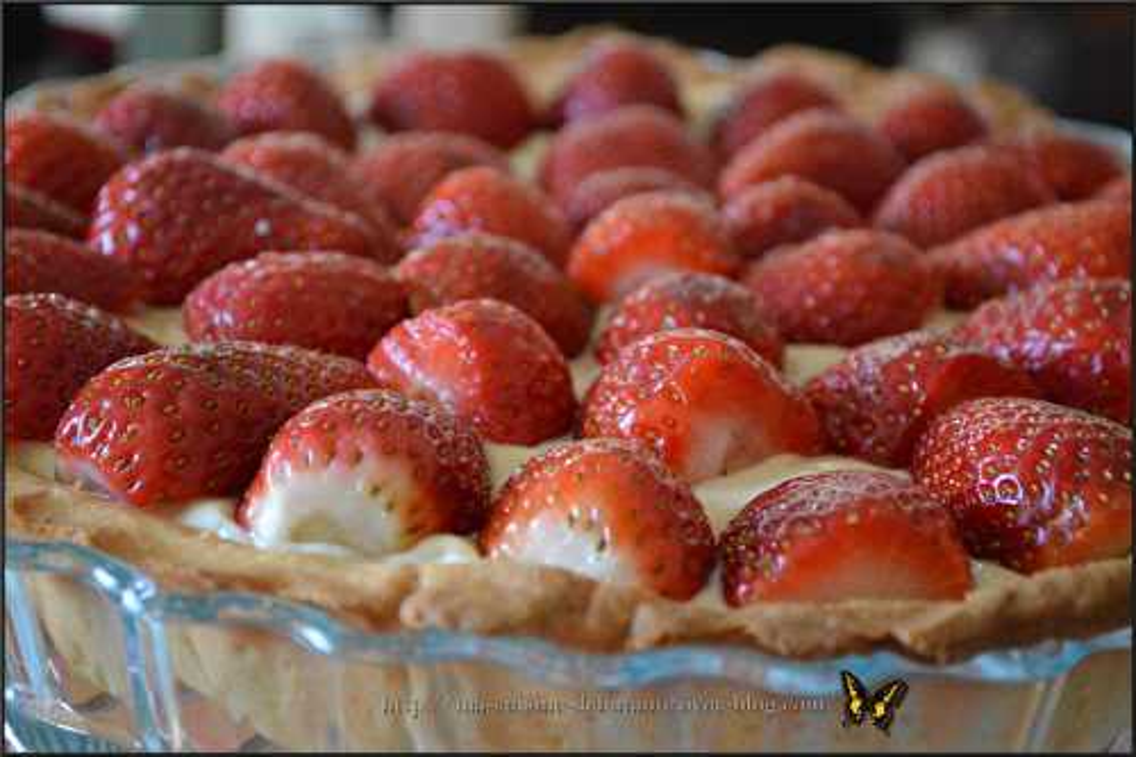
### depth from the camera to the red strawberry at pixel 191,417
I'd say 28.3 centimetres.

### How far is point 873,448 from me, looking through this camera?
I'd say 30.6 centimetres.

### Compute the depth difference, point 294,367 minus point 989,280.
Roughly -6.3 centimetres.

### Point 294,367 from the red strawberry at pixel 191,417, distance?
roughly 1.9 centimetres

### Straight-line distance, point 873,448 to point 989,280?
The distance is about 6.4 centimetres.

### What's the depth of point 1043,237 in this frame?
Roughly 35.8 centimetres from the viewpoint.

